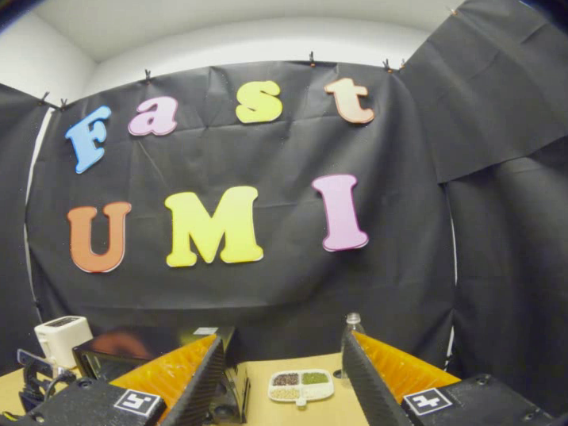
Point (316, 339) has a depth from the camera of 792 mm.
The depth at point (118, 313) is 722 mm.
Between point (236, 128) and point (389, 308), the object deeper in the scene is point (236, 128).
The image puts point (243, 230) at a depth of 876 mm.
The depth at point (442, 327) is 772 mm.
